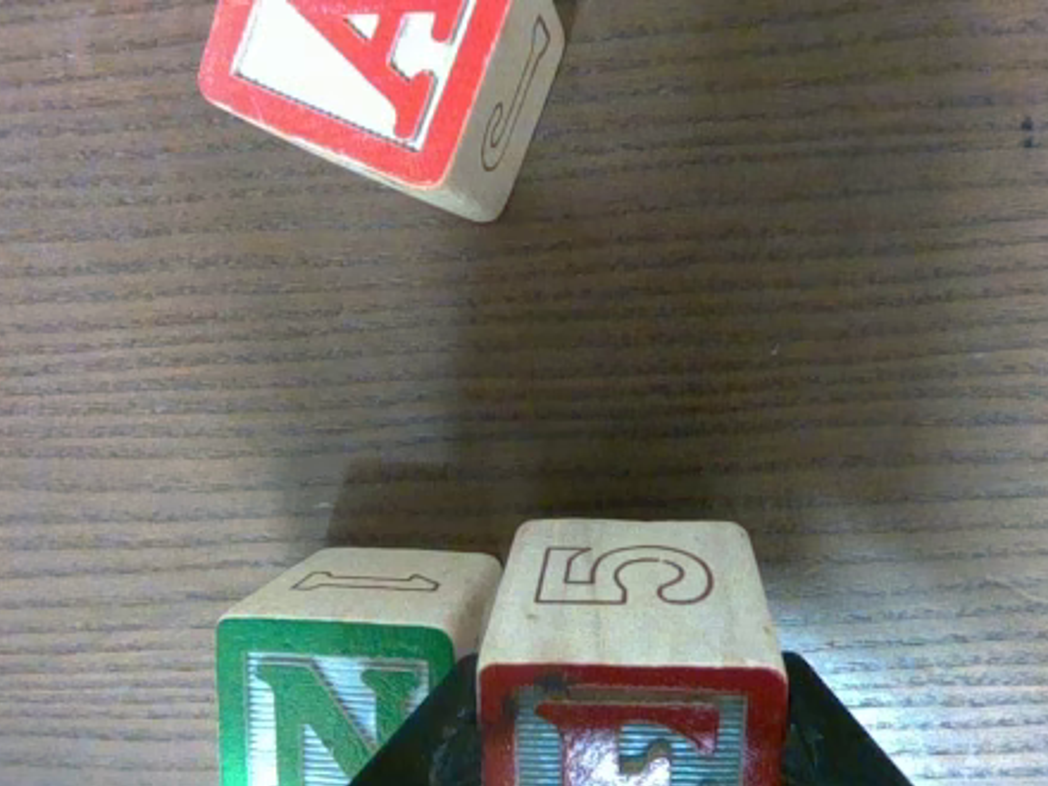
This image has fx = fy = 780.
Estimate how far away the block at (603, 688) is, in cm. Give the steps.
Real span ≈ 2.9 cm
Endpoints: (479, 688), (787, 688)
Span in the image = 787 - 479 = 308 px
Depth = focal length · real span / span in the image = 780 · 2.9 / 308 = 7.3 cm
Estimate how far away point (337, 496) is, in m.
0.121
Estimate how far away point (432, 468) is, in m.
0.119
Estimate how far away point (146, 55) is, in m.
0.114
